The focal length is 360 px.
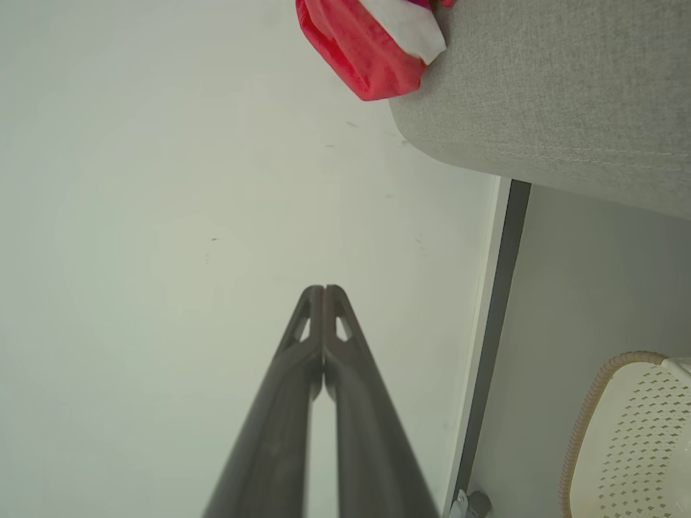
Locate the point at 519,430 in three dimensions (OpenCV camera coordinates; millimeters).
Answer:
(371, 366, 711)

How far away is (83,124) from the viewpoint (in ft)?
1.728

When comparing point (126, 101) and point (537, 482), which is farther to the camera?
point (537, 482)

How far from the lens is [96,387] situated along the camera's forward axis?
68.2 cm

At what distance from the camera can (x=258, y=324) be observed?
0.693 metres

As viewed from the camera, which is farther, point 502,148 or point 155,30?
point 155,30

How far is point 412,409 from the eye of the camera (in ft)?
2.742

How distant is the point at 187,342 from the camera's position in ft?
2.241

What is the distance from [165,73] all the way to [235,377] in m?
0.574

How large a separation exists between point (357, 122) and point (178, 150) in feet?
0.963

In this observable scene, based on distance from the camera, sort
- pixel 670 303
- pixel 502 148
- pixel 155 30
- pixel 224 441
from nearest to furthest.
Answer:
pixel 502 148 → pixel 670 303 → pixel 155 30 → pixel 224 441

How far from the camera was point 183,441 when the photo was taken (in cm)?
76.7

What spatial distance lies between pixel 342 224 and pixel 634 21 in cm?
53.1

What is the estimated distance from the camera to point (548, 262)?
63.1cm

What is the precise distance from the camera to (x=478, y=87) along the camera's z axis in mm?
238

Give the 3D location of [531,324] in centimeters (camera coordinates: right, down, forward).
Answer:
(36.6, 13.0, 67.7)

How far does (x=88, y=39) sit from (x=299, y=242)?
42.9cm
